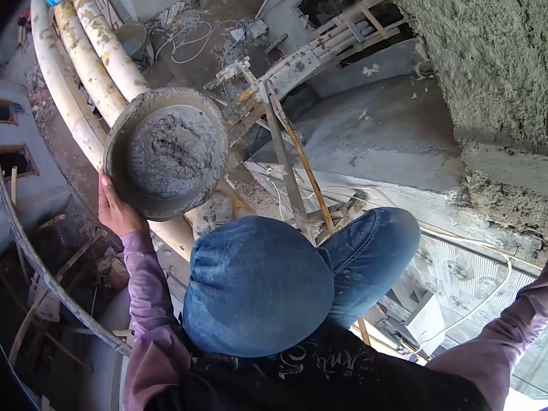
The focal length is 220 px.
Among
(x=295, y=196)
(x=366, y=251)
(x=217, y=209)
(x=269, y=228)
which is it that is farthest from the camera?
(x=295, y=196)

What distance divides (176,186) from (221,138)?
137 millimetres

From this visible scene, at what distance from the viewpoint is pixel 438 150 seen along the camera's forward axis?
669 mm

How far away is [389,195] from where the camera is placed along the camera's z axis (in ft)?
2.53

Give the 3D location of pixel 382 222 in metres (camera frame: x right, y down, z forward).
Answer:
(0.222, 0.035, 0.415)

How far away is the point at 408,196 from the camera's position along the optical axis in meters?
0.69

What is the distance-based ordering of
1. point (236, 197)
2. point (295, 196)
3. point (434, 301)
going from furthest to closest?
point (434, 301)
point (295, 196)
point (236, 197)

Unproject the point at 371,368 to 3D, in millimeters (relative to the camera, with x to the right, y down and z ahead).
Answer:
(110, 200, 194)

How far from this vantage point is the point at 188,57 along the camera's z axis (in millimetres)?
2475

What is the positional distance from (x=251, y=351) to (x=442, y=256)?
0.91 metres

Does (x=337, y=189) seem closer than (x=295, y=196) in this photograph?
No

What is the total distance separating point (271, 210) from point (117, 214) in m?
3.28

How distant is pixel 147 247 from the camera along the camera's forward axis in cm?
34.2

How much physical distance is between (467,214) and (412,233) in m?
0.28

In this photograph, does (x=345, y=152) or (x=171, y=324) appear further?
(x=345, y=152)

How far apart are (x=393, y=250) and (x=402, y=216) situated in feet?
0.25

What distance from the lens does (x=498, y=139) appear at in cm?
23.4

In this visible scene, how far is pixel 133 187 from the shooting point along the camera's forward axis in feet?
1.29

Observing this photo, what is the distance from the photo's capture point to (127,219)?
31.1 centimetres

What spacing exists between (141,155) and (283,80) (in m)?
1.38

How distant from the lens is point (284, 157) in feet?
3.36

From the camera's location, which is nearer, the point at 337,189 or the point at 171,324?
the point at 171,324

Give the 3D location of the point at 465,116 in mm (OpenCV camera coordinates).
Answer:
(367, -177, 283)
